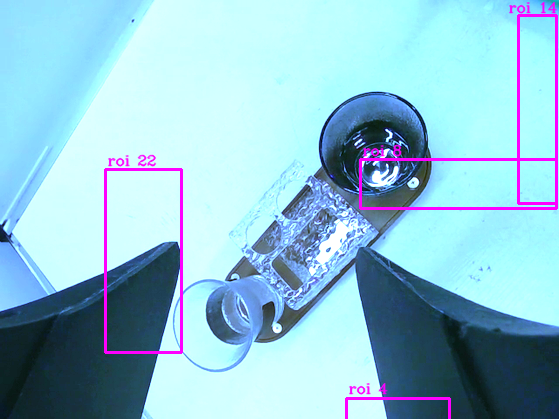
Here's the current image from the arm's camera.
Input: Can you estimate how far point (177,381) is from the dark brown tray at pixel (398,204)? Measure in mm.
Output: 381
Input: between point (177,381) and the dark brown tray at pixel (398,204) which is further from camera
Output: point (177,381)
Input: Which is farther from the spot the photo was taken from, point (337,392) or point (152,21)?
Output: point (152,21)
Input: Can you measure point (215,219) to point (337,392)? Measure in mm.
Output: 262
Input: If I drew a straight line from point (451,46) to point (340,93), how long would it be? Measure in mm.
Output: 128
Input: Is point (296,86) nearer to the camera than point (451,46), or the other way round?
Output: point (451,46)
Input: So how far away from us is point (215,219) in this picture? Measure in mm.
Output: 466
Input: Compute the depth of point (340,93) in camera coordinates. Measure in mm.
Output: 416
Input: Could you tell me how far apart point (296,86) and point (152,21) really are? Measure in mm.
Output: 266
